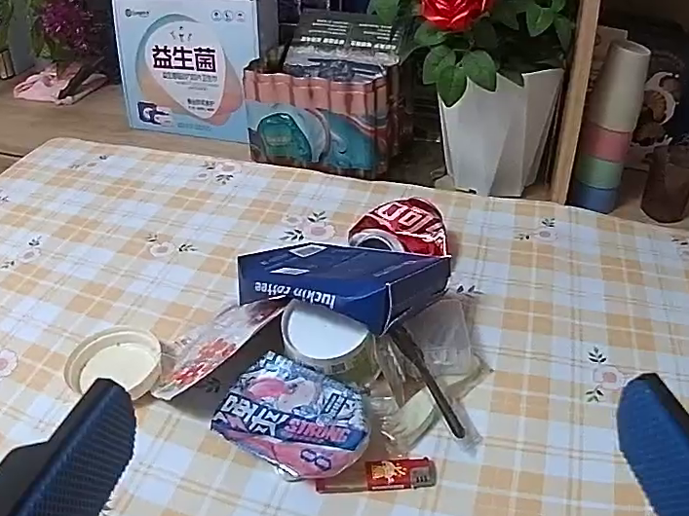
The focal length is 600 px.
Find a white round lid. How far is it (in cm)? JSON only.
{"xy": [113, 357], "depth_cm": 49.3}
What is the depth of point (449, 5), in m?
0.606
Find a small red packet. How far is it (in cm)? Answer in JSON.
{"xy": [376, 474], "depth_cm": 40.3}
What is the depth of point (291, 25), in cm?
92.5
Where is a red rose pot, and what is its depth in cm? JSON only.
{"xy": [490, 119], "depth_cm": 72.9}
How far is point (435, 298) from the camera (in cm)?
50.7
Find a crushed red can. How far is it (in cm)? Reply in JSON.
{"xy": [402, 223], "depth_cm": 62.9}
